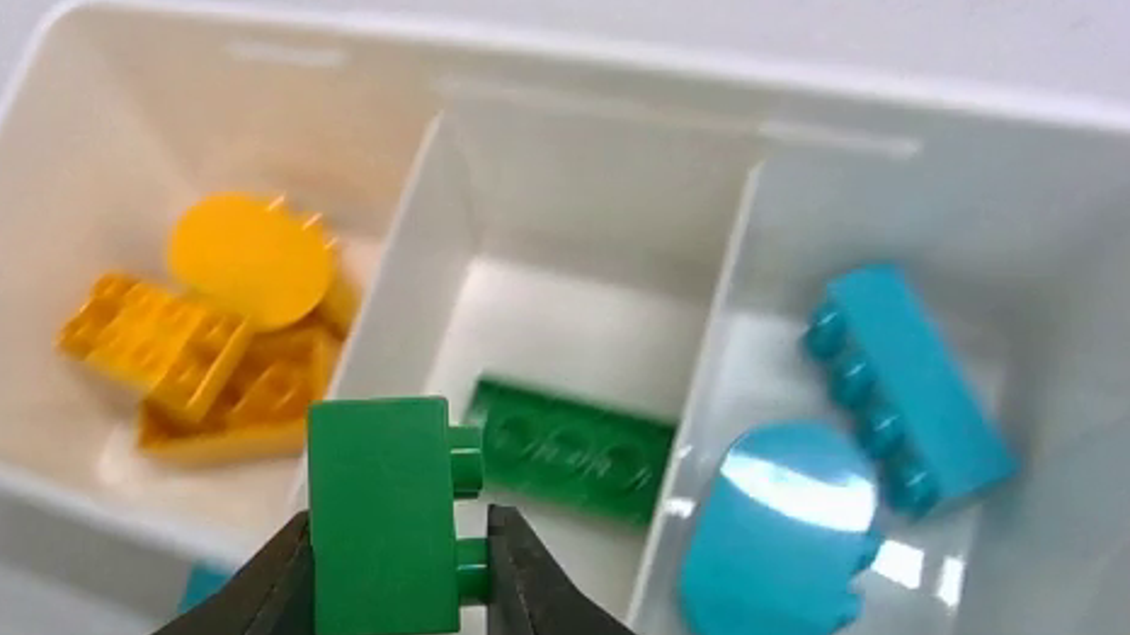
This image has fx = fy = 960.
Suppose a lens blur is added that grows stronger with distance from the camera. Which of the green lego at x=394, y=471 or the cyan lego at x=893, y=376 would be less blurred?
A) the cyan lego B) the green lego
B)
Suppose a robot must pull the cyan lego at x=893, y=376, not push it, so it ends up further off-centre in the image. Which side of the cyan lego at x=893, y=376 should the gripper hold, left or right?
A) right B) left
A)
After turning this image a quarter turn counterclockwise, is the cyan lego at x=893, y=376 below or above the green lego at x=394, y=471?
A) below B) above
B)
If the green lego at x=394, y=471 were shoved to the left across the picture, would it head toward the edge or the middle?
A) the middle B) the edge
B)
